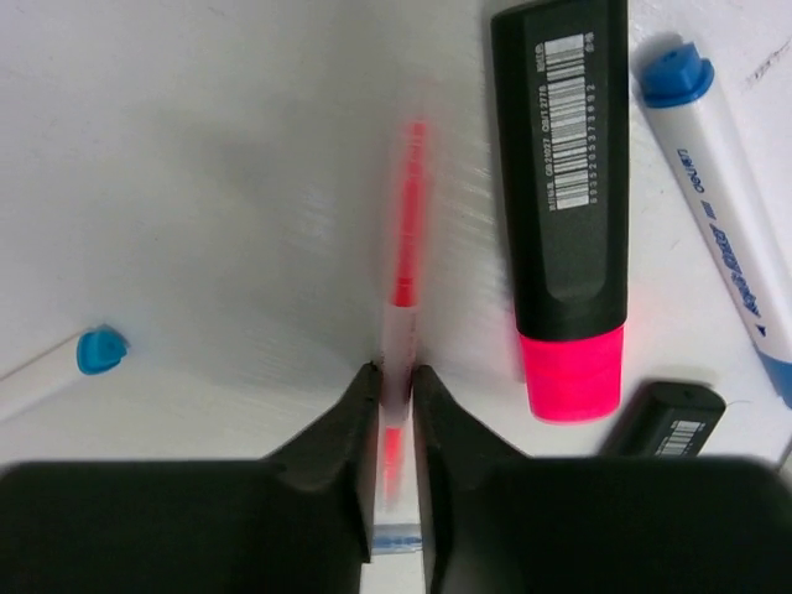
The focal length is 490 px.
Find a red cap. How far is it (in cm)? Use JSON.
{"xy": [573, 376], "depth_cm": 12.7}
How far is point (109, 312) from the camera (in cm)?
13.7
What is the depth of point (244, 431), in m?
0.17
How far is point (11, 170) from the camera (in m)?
0.11
